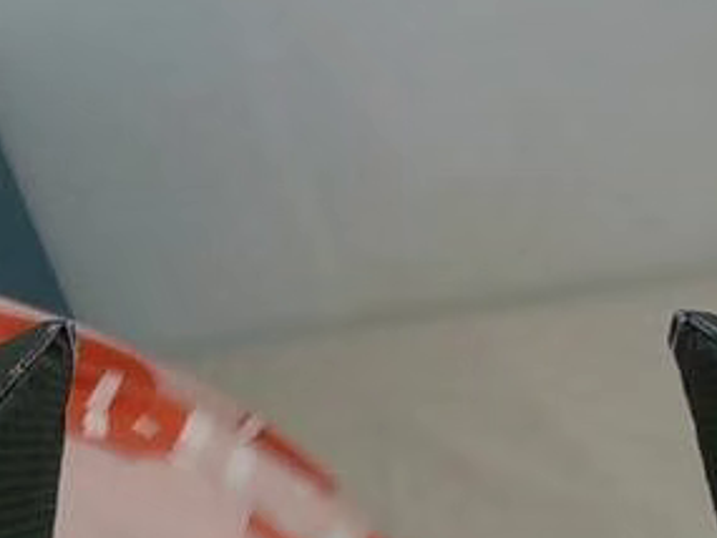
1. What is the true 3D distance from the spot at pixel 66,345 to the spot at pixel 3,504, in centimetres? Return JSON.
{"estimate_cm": 2.8}
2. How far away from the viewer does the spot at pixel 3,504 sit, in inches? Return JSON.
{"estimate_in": 3.4}
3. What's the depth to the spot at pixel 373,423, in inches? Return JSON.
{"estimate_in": 37.6}
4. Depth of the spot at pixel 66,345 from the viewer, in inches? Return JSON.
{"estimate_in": 4.4}
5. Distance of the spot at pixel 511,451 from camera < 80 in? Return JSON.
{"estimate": true}
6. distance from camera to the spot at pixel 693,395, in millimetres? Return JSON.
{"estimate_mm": 111}
